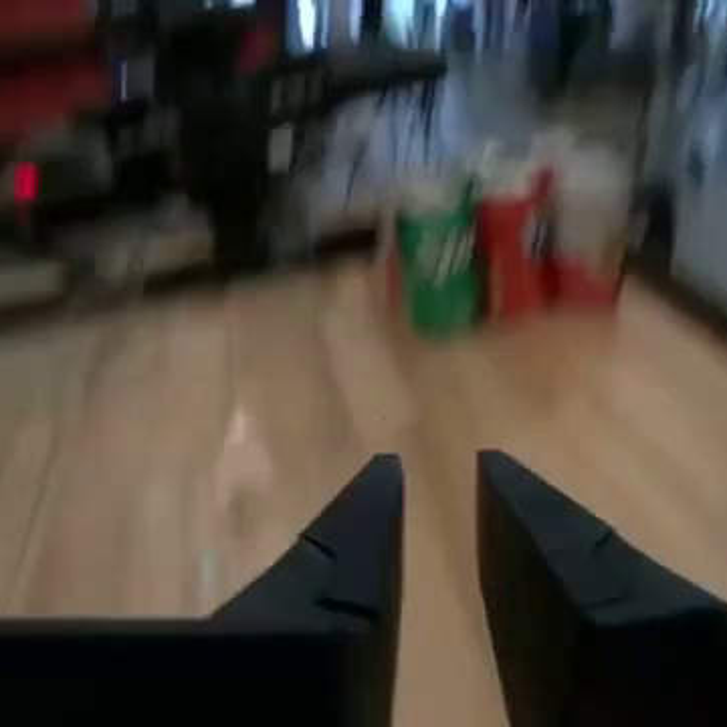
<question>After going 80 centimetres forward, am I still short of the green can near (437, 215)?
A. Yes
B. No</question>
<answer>B</answer>
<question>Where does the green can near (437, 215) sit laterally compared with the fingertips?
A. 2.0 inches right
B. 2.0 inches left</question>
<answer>A</answer>
